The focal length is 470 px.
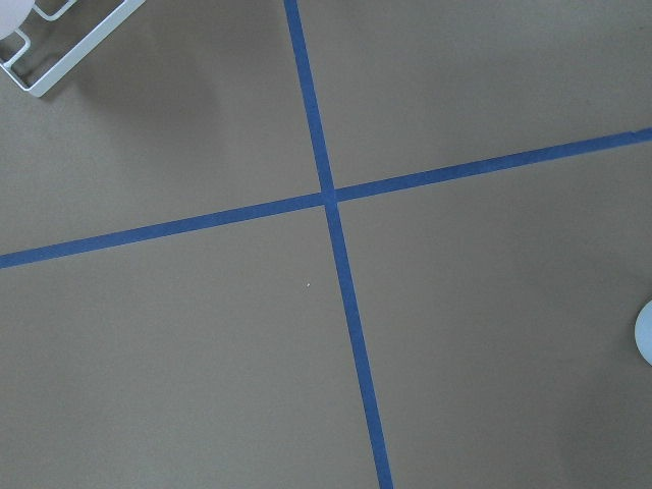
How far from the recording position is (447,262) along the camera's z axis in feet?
1.16

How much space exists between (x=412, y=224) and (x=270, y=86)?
0.494 ft

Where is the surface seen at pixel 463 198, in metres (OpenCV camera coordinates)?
(0.102, -0.037, 0.356)

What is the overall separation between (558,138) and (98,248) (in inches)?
14.08

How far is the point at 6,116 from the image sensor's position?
365 millimetres

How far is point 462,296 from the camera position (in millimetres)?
354

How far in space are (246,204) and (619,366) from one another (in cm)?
30.4

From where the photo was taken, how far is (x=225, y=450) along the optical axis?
1.162ft

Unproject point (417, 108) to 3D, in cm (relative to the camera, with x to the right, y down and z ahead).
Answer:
(6.9, -10.5, 35.8)

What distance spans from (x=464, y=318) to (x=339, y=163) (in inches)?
5.85

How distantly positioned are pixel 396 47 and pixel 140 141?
208 millimetres

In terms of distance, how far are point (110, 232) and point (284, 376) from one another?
0.562 feet

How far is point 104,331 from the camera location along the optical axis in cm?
35.8

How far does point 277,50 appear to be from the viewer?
1.188ft

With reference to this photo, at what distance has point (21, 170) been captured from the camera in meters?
0.36

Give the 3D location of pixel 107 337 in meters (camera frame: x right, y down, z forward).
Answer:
(-0.166, 0.068, 0.358)

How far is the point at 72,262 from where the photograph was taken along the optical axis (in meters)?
0.36

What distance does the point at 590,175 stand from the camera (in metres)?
0.35
